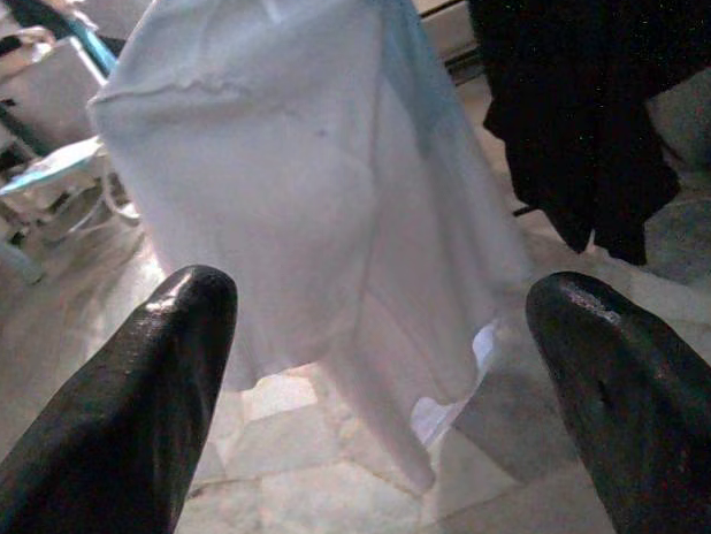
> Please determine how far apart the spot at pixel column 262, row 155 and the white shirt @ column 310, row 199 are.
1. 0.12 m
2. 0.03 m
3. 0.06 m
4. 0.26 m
3
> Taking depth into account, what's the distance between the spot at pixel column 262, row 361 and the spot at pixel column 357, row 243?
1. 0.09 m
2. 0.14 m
2
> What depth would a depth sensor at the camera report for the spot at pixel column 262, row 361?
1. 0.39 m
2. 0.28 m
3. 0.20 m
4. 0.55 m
1
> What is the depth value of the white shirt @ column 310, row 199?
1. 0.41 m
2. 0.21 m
1
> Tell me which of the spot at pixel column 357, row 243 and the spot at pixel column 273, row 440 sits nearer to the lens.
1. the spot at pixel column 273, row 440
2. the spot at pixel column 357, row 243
2
